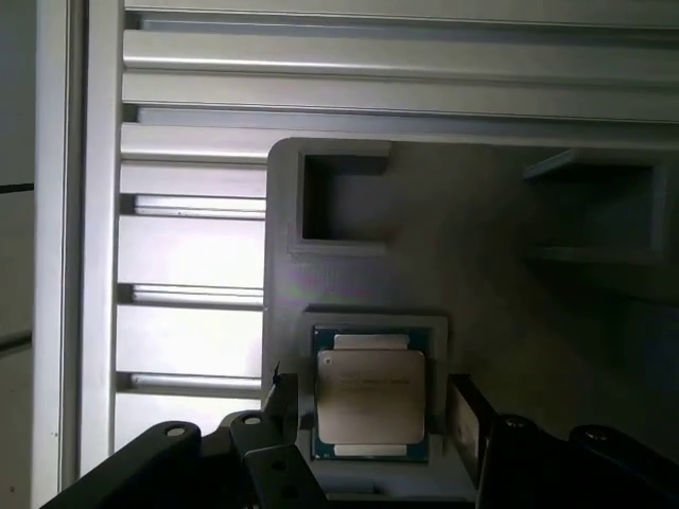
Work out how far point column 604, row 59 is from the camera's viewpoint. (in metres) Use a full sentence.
The z-distance from the camera to point column 604, row 59 is 0.178 m.
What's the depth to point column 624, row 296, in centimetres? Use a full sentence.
The z-distance from the camera to point column 624, row 296 is 17.4 cm.
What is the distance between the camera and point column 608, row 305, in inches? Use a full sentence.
The camera is separated from point column 608, row 305 by 6.9 in.
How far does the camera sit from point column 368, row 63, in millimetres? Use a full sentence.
Relative to the camera, point column 368, row 63 sits at a depth of 180 mm.
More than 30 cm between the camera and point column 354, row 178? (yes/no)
No.
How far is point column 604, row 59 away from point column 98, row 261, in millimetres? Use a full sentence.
distance from point column 604, row 59 to point column 98, row 261 is roughly 237 mm
